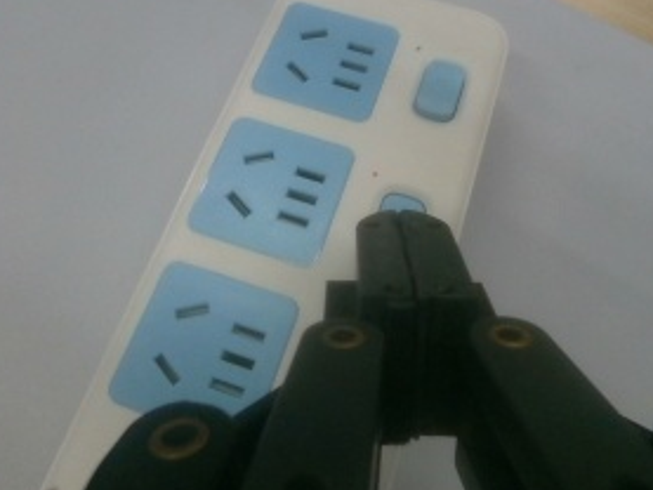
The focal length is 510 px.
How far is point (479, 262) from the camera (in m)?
0.157
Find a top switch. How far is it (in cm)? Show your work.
Pixel: (437, 90)
Edges: (421, 85), (462, 97)
Apparent size = sqrt((462 - 421)^2 + (97 - 85)^2) = 43 px
True size ≈ 1.2 cm
Depth = focal length * true size / apparent size = 510 * 1.2 / 43 = 14.2 cm
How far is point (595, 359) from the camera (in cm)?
14.8
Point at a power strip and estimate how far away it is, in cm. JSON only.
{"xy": [326, 173], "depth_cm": 13.3}
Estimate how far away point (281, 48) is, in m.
0.147
